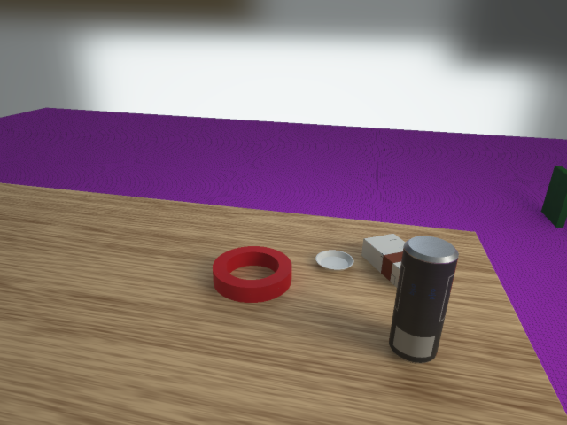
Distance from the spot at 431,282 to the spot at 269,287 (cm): 21.6
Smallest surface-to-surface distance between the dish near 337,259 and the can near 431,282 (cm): 14.0
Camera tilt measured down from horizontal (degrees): 24
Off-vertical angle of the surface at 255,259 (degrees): 0
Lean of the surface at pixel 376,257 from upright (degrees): 1
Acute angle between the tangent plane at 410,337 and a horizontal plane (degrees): 90
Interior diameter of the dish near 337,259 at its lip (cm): 5.5
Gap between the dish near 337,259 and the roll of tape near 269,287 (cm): 4.6
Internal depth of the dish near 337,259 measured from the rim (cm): 0.7
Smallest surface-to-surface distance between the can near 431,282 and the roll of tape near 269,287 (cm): 15.4
